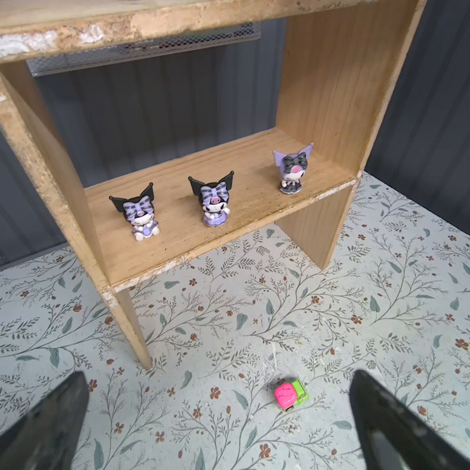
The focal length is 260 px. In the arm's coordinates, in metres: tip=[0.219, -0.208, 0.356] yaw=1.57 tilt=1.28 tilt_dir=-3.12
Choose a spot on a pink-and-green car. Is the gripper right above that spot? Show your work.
Pink-and-green car: at (290, 394)
Spot straight below the gripper: below the image
Error right in the image ≈ 0.089 m
Error up in the image ≈ 0.091 m
Image right, in the arm's axes = (cos(yaw), sin(yaw)) = (cos(1.57), sin(1.57)) = (0.001, 1.000)
Image up, in the arm's axes = (-sin(yaw), cos(yaw)) = (-1.000, 0.001)
Move = error right × image right + error up × image up = 0.089 × (0.001, 1.000) + 0.091 × (-1.000, 0.001) = (-0.091, 0.089) m
Target = tip + move = (0.219, -0.208) + (-0.091, 0.089) = (0.128, -0.119) m
Distance to move = √((-0.091)² + 0.089²) = 0.127 m
Lined up (within 0.02 m)? 0.127 ≥ 0.02, so no
